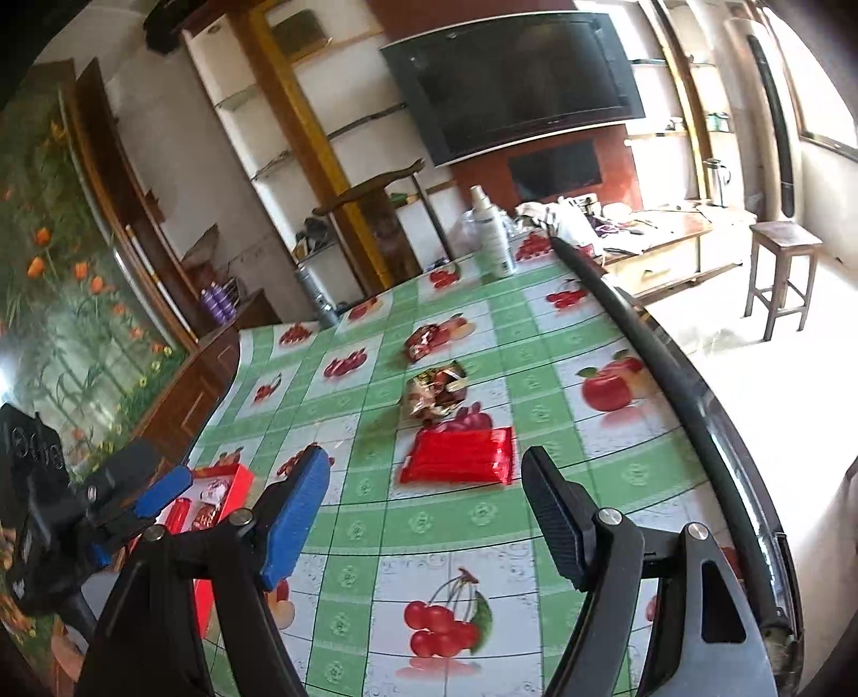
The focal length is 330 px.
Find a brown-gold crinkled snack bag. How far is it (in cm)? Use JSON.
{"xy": [437, 394], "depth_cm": 36.8}
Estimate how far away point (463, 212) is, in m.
1.575
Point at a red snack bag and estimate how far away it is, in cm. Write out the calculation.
Location: (429, 338)
Edges: (407, 356), (437, 326)
Size in pixels = sqrt((437 - 407)**2 + (356 - 326)**2) = 42 px
Physical size ~ 6.4 cm
Depth = focal length * physical size / size in pixels = 330 * 6.4 / 42 = 50.3 cm
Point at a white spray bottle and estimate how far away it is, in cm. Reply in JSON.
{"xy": [491, 236], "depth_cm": 54.3}
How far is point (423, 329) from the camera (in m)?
0.487
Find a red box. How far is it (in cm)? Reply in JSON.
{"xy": [233, 492], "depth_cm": 36.6}
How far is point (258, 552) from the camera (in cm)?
6.5
